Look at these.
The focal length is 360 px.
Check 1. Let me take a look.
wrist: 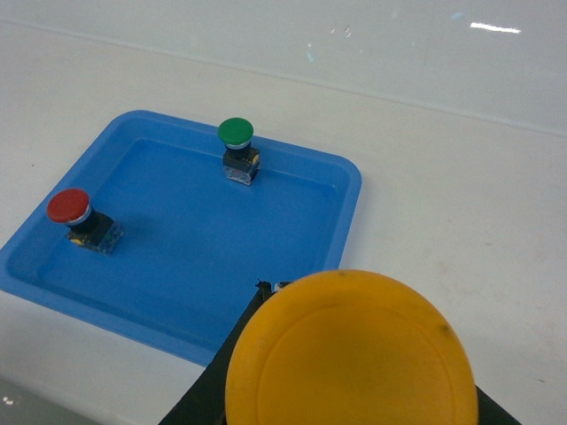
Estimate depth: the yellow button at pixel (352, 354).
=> Estimated at 64 millimeters.
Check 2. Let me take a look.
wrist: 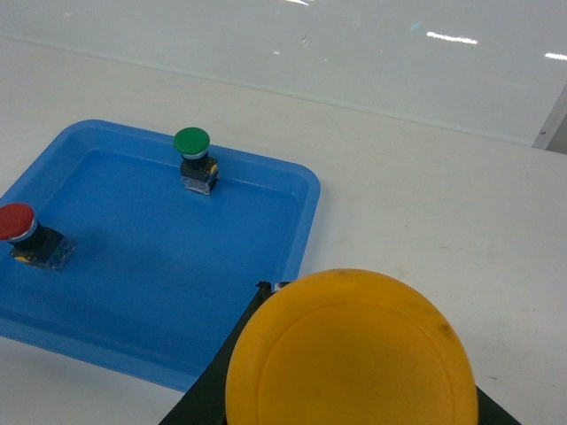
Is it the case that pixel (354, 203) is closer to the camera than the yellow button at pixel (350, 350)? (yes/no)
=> no
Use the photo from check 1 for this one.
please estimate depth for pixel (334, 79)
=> It's 541 millimeters away.
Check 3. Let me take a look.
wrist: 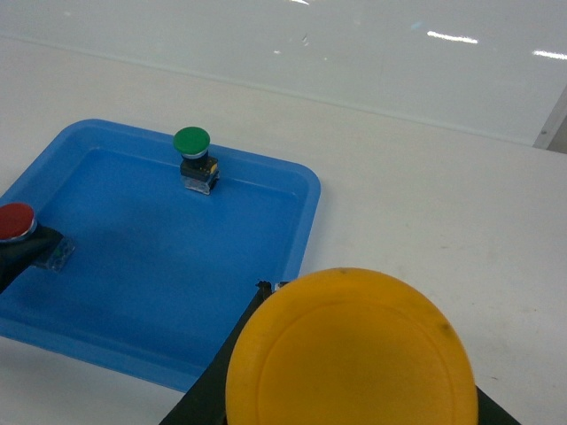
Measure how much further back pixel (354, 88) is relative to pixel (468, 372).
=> Pixel (354, 88) sits 461 millimeters further back.
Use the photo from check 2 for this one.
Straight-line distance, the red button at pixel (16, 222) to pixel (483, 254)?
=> Around 465 millimeters, point to point.
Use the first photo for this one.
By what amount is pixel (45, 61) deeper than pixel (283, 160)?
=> Around 153 millimeters deeper.
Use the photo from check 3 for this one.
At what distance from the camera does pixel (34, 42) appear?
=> Close to 594 millimeters.
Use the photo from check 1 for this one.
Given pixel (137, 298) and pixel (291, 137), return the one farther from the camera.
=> Looks like pixel (291, 137).
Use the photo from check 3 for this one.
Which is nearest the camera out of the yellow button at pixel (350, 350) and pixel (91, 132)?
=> I'd say the yellow button at pixel (350, 350).
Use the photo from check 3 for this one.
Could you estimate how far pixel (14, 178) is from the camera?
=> Estimated at 429 millimeters.
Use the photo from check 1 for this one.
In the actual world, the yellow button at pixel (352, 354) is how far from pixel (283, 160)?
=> Somewhere around 378 millimeters.
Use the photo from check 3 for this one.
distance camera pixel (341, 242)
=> The depth is 394 millimeters.
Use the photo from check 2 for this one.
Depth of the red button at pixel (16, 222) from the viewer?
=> About 307 millimeters from the camera.
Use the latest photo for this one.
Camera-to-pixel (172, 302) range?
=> Its depth is about 346 millimeters.
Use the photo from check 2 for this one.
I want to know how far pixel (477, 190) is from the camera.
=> The depth is 452 millimeters.
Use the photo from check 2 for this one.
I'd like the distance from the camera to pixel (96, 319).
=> 335 millimeters from the camera.
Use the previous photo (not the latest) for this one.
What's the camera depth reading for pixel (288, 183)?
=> I'd say 421 millimeters.
